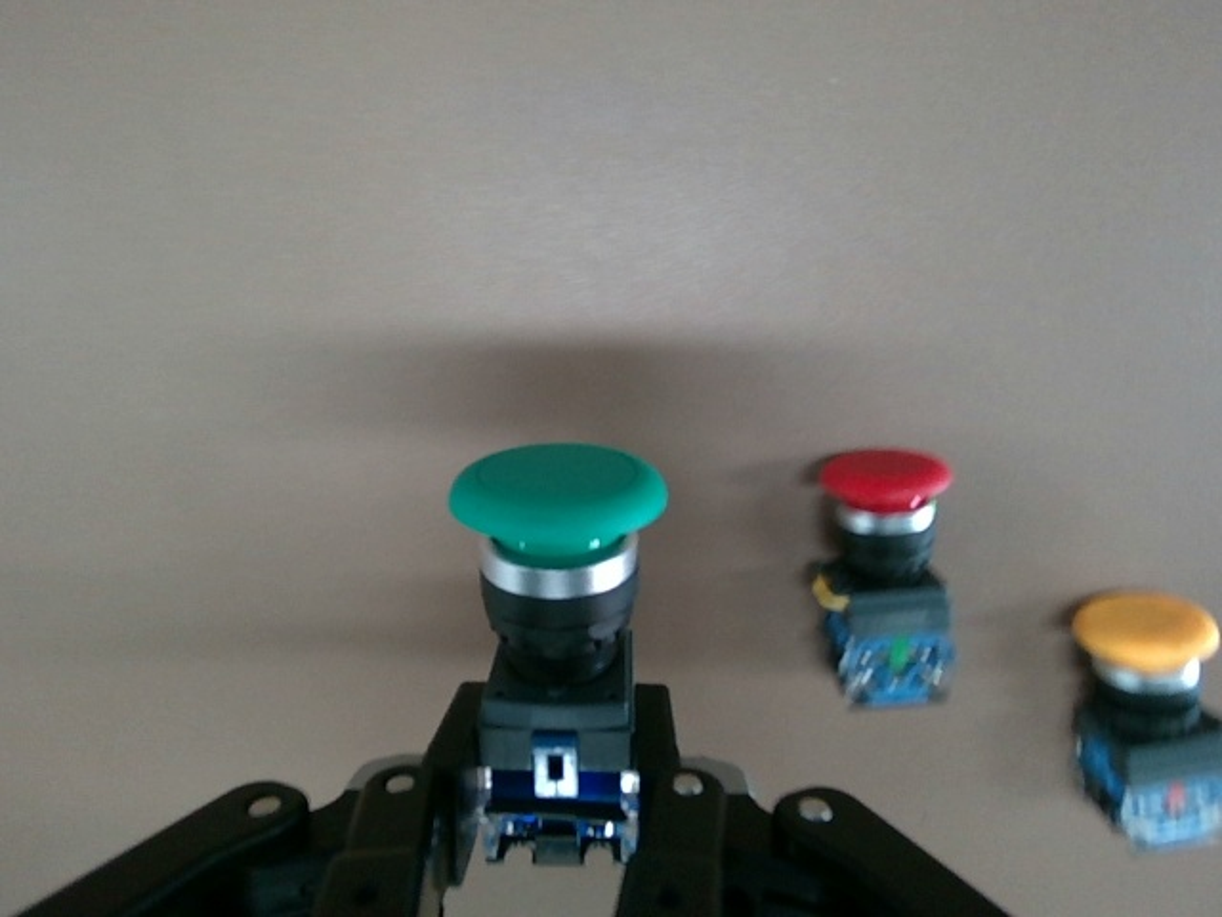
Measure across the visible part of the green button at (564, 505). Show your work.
True size ≈ 4.0 cm
Edge pixels: (449, 505), (665, 505)
Apparent size = 665 - 449 = 216 px
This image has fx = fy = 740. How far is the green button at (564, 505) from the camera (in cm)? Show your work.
Depth = focal length × true size / apparent size = 740 × 4.0 / 216 = 13.7 cm
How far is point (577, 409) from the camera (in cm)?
24.1
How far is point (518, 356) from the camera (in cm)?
23.7
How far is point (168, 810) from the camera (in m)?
0.271
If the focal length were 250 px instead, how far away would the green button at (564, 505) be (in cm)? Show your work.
Depth = focal length × true size / apparent size = 250 × 4.0 / 216 = 4.6 cm
